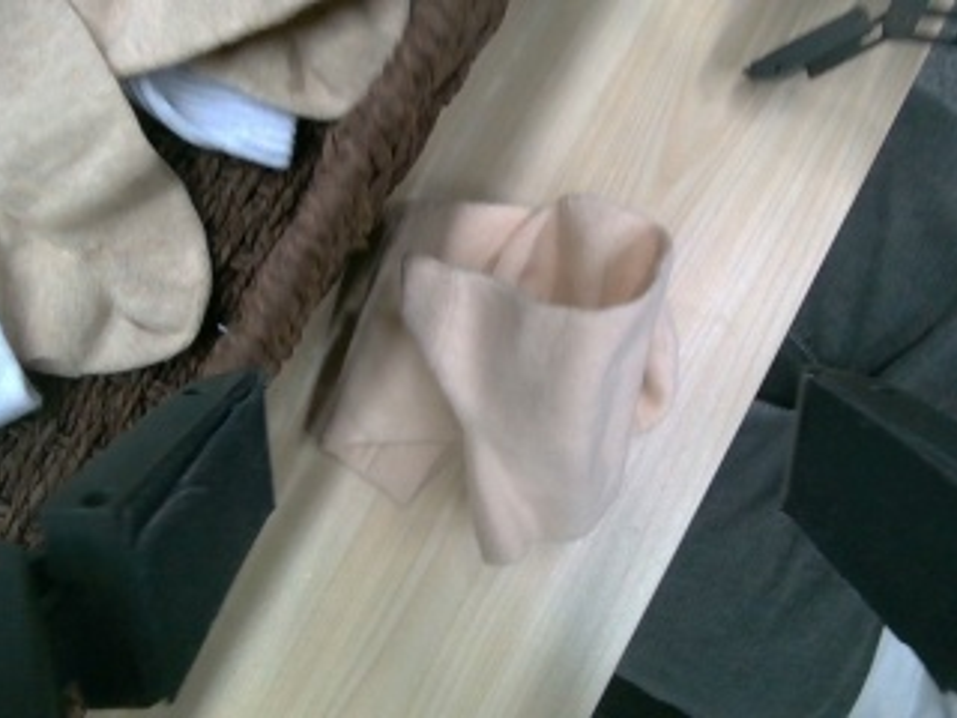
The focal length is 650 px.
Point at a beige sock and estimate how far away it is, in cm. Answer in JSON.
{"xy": [85, 243], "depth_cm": 18.8}
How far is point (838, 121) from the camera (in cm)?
25.2
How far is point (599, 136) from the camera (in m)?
0.233
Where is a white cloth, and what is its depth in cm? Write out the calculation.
Location: (216, 118)
Edges: (198, 146), (222, 84)
Size in the image = √((222 − 198)² + (146 − 84)²) = 66 px
Physical size ≈ 1.9 cm
Depth = focal length × physical size ÷ size in the image = 650 × 1.9 ÷ 66 = 18.7 cm
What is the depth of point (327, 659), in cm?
21.5
